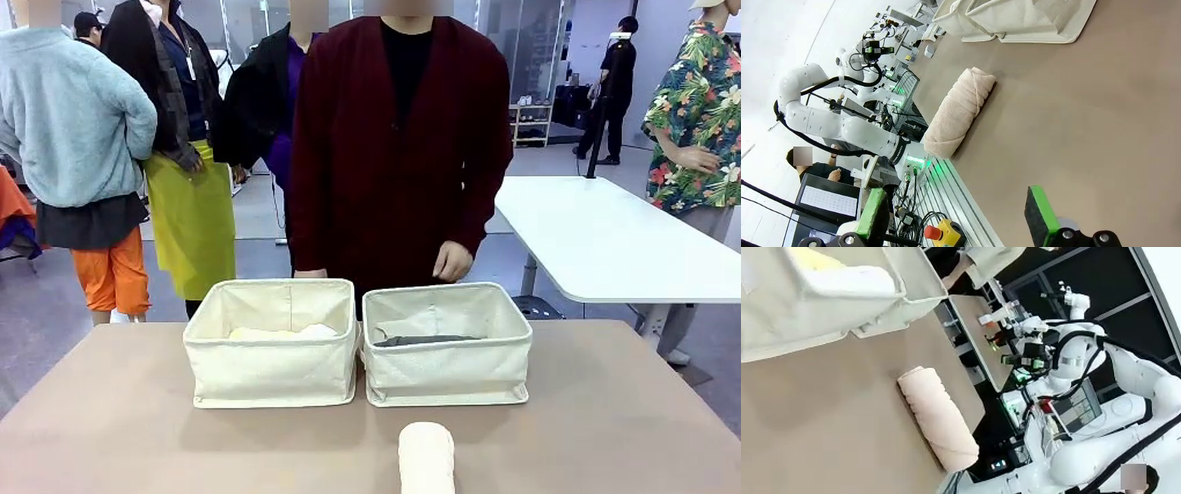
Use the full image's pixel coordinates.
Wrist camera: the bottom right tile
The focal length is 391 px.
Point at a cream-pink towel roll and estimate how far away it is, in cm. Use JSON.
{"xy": [938, 416], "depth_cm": 72.6}
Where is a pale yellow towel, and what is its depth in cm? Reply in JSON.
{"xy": [813, 255], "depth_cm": 52.6}
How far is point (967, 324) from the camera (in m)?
2.118
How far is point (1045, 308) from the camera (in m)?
4.586
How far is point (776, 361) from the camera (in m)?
0.470
